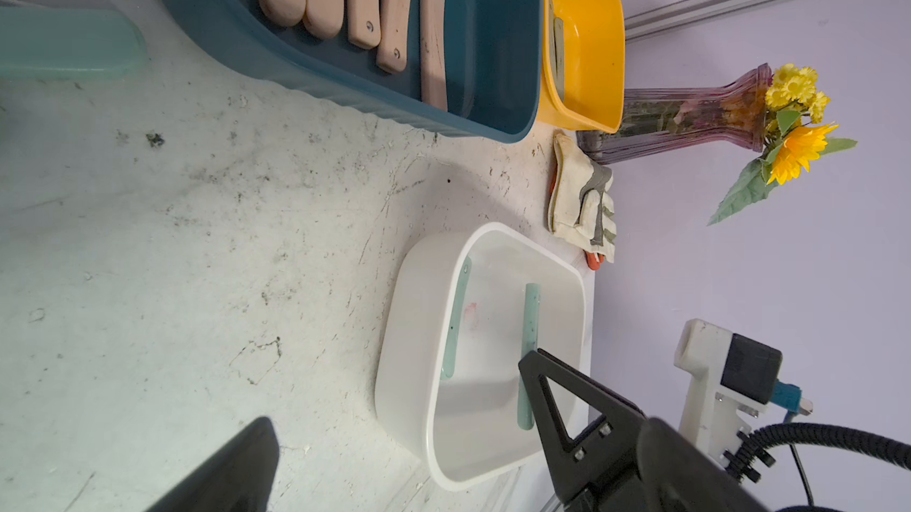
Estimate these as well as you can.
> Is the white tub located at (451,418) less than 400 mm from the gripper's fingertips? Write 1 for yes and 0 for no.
1
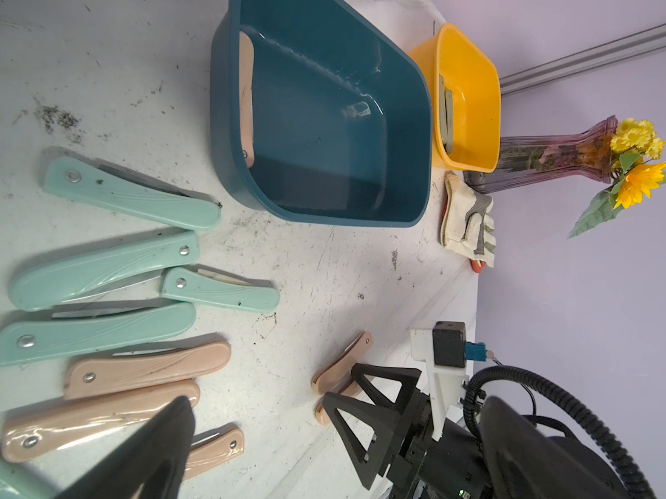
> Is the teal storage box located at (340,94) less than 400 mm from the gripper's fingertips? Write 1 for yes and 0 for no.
1
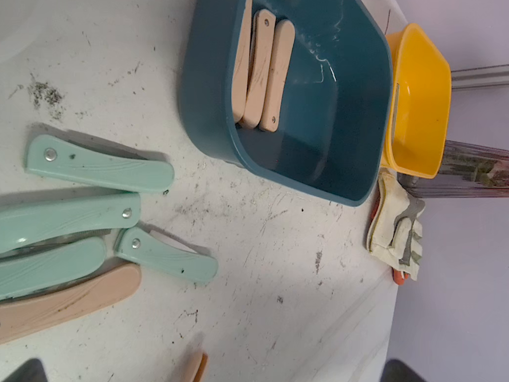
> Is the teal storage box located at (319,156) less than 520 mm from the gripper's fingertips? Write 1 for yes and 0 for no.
1
